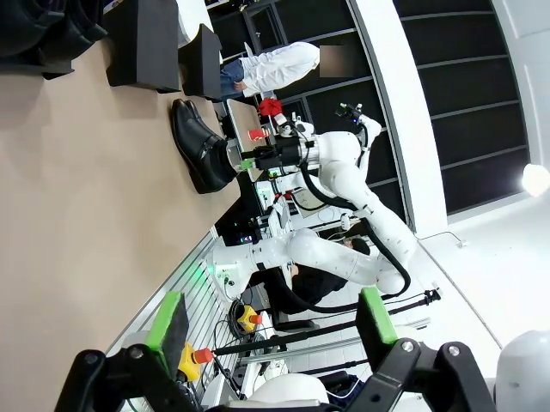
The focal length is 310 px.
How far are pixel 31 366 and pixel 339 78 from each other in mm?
4426

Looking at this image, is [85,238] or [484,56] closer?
[85,238]

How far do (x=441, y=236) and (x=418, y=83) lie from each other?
2080 millimetres

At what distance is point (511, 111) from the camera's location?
3407 millimetres

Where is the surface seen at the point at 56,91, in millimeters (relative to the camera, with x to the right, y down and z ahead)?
(-327, -179, 363)

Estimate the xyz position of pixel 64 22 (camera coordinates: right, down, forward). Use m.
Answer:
(-0.211, -0.189, 0.219)

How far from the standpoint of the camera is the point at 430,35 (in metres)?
3.346

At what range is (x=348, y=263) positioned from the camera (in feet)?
3.359

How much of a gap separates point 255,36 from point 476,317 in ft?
14.488

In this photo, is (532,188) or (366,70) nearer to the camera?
(532,188)

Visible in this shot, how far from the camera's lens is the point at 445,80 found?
3.494m

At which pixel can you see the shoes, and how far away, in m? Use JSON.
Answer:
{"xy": [202, 146], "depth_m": 0.786}

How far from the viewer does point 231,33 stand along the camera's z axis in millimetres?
4080

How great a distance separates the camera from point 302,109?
422.5 centimetres

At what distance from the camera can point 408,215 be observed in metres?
4.226

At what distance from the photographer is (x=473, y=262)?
119.85 inches

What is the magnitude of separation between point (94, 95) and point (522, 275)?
360.0 centimetres

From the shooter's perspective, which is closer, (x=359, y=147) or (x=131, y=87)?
(x=131, y=87)
